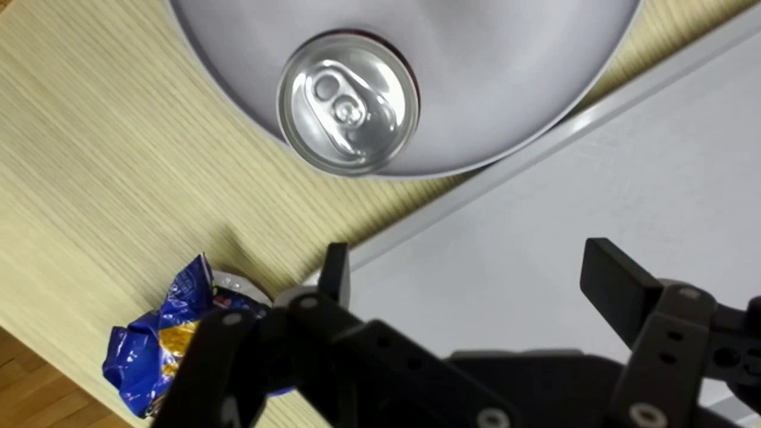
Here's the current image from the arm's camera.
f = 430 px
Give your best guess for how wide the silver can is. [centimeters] 5.4 centimetres.
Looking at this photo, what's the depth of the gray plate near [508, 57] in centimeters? 25.6 centimetres.
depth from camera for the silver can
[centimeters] 16.3 centimetres.
